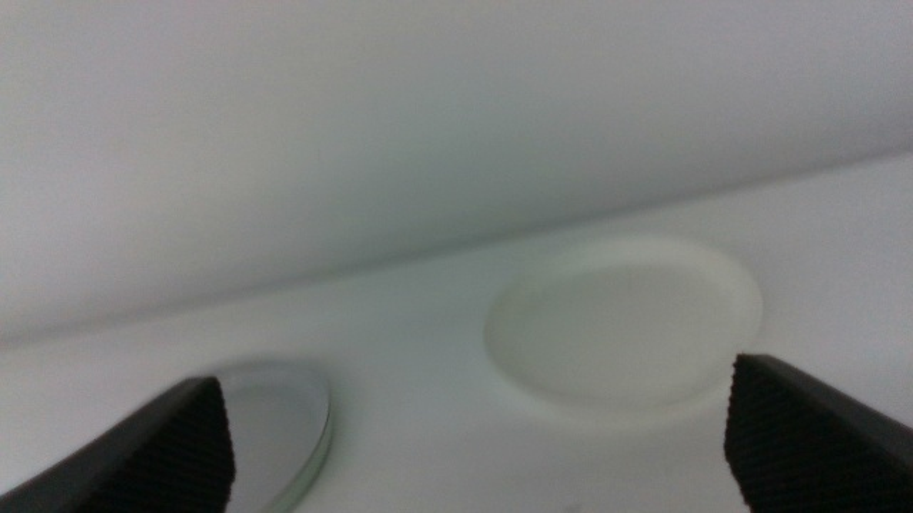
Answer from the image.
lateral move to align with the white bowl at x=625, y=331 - 114 mm to the right
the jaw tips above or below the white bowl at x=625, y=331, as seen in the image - below
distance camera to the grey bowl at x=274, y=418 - 453 mm
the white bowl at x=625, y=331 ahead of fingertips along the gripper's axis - 313 mm
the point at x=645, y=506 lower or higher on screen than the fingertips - lower
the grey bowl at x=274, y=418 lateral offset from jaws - 133 mm to the left
